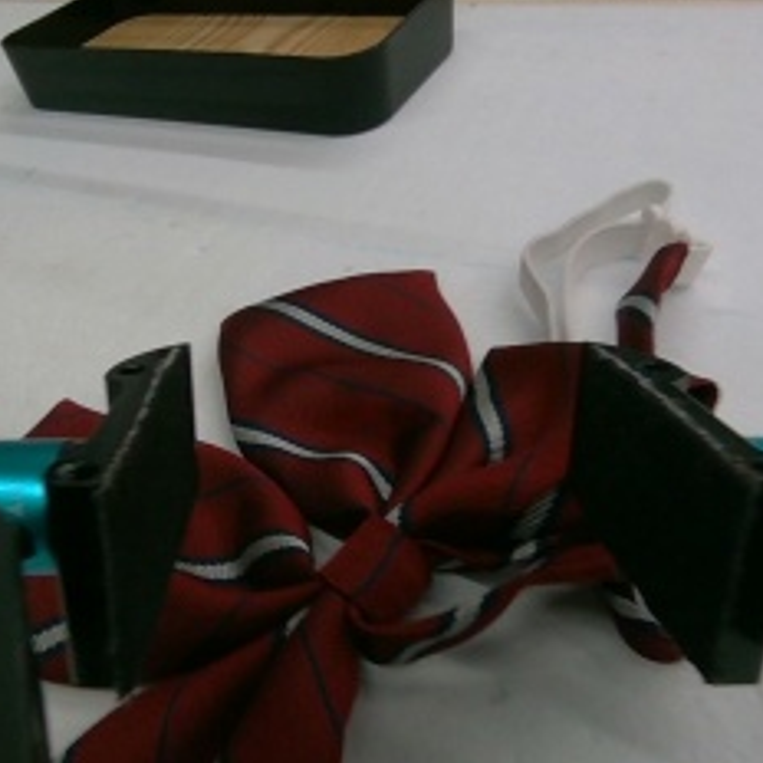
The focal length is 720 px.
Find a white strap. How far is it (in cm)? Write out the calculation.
Location: (619, 231)
Edge pixels: (528, 301), (675, 228)
Span in pixels = √((675 - 528)² + (301 - 228)²) = 164 px
Physical span ≈ 4.4 cm
Depth = focal length × physical span / span in pixels = 720 × 4.4 / 164 = 19.3 cm
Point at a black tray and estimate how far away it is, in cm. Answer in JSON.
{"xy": [330, 93], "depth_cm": 26.3}
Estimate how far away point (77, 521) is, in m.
0.068
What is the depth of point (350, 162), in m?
0.259
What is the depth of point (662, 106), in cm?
25.1
